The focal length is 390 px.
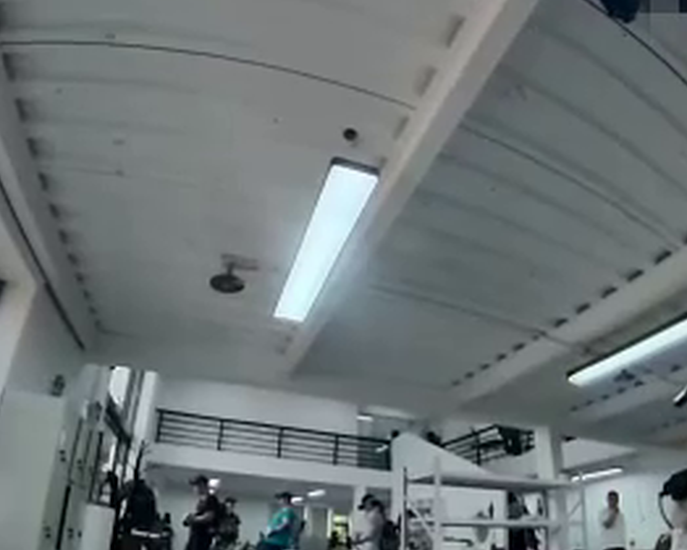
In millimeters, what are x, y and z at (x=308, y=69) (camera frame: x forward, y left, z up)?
(1662, 124, 852)

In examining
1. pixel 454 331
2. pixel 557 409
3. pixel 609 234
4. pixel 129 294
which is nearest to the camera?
pixel 609 234

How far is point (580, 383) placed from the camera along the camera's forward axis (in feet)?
10.57

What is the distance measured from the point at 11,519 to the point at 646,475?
20.349 ft

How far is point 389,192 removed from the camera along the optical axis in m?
1.94

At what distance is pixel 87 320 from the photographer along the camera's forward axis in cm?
302.9

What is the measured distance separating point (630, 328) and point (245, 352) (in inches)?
132.65

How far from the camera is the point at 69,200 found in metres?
2.09

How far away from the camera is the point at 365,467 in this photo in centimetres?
416.4

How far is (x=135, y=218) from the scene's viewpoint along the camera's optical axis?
89.16 inches

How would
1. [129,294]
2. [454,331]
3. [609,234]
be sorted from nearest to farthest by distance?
[609,234] → [129,294] → [454,331]

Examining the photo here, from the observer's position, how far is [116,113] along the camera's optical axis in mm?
1726

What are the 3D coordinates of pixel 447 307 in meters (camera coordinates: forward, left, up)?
(3.050, -0.784, -0.227)

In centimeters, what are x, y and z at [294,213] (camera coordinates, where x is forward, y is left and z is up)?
(230.0, 26.6, 35.1)

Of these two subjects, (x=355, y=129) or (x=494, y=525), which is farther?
(x=494, y=525)

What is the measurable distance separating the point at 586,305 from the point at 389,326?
1539 mm

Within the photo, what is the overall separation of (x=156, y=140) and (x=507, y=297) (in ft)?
8.07

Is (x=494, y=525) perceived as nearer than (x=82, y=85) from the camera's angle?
No

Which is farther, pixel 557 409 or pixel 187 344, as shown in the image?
pixel 557 409

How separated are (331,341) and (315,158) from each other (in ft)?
6.22

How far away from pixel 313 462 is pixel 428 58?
3.84m

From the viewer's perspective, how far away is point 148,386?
395.9 centimetres

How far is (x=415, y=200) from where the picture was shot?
2242 mm
